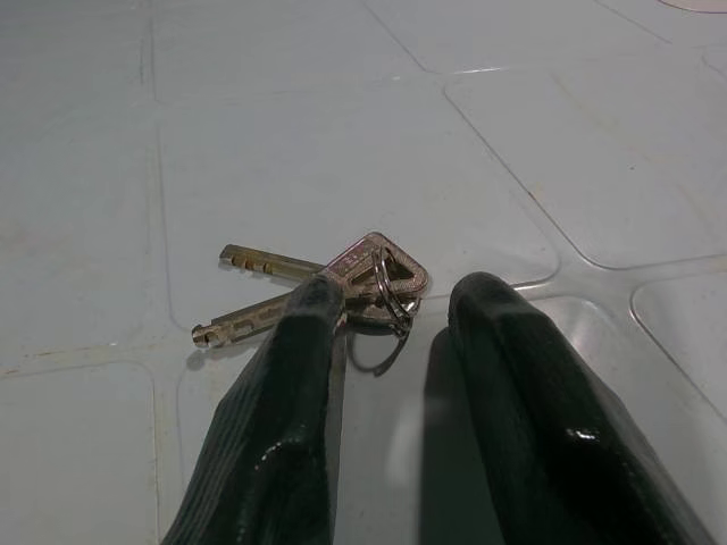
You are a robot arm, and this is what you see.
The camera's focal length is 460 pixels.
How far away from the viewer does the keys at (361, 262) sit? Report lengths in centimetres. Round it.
12
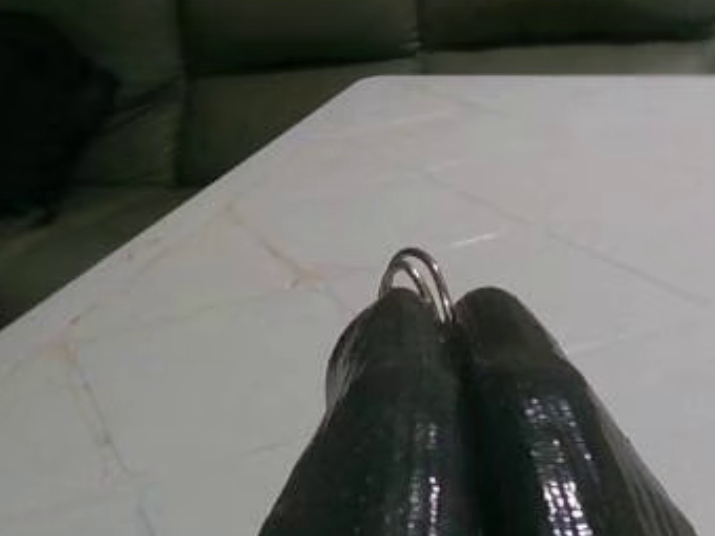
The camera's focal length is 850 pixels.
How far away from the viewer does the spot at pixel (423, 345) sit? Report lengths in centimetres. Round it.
8
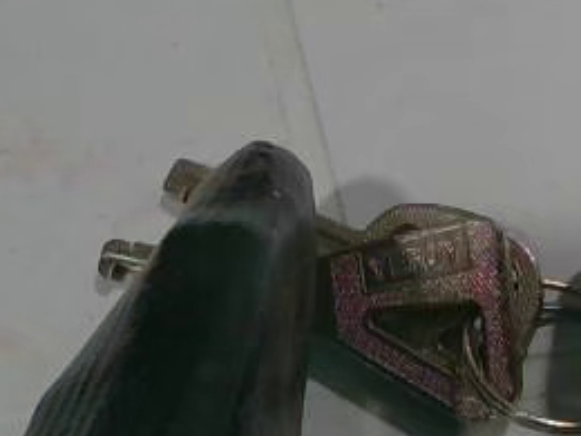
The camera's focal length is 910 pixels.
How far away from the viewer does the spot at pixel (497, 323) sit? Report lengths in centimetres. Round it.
10
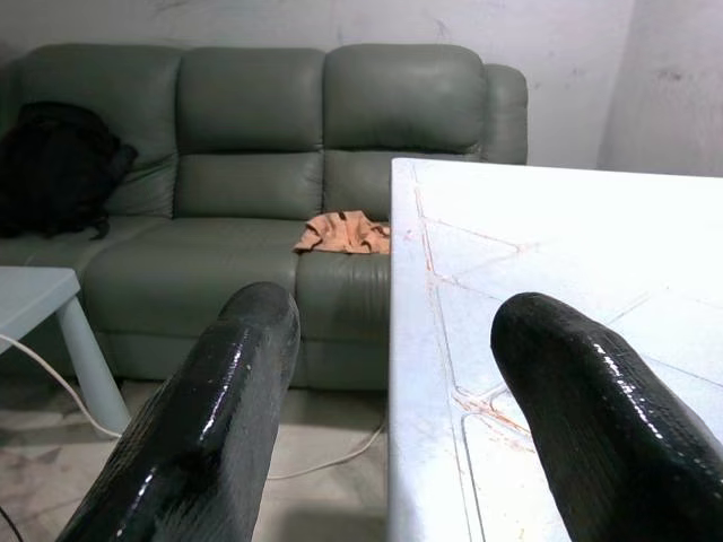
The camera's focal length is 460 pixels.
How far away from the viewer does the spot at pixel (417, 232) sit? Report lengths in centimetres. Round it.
49
